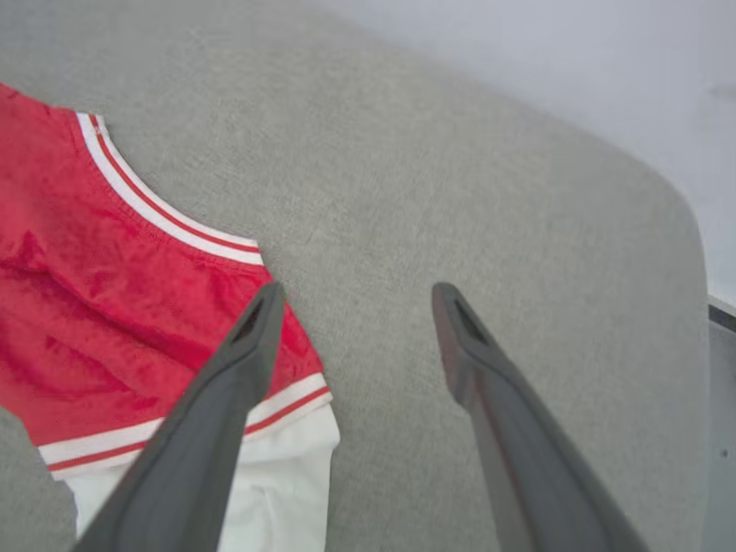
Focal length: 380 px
The spot at x=133, y=165 or the spot at x=95, y=305: which one is farther away from the camera? Answer: the spot at x=133, y=165
Quick one: depth of the spot at x=392, y=349? Answer: 23.8 cm
At what distance from the camera does the spot at x=211, y=409 appear? Answer: 7.0 cm
